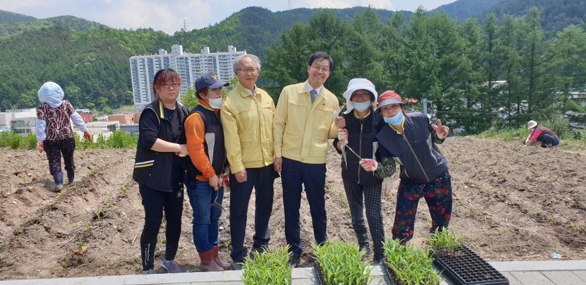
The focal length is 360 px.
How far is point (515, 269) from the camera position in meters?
2.51

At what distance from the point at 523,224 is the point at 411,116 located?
2.14 m

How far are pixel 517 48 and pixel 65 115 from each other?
24168mm

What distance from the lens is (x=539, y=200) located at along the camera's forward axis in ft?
14.7

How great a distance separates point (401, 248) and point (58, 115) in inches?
198

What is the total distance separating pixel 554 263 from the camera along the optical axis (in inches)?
103

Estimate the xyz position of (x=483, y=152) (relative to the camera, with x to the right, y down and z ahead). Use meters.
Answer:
(4.04, 0.22, 7.71)

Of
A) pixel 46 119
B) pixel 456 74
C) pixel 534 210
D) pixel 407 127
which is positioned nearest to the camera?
pixel 407 127

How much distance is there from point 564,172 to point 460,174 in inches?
57.2

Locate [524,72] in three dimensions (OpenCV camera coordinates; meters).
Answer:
(13.54, -4.09, 21.20)

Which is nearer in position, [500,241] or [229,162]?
[229,162]

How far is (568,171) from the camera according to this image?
5.58 meters

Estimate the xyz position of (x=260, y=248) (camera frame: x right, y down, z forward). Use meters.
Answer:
(-0.28, 0.90, 3.09)

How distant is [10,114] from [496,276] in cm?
7088

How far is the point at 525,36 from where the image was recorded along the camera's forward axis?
21219 millimetres

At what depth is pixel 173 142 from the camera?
9.03 ft

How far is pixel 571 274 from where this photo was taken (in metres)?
2.43

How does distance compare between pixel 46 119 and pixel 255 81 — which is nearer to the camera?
pixel 255 81

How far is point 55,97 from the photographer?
513 centimetres

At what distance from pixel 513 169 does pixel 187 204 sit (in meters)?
5.25

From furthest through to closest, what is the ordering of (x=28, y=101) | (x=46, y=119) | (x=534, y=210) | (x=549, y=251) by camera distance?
(x=28, y=101)
(x=46, y=119)
(x=534, y=210)
(x=549, y=251)

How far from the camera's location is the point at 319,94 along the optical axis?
2910mm

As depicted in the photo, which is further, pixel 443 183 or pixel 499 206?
pixel 499 206
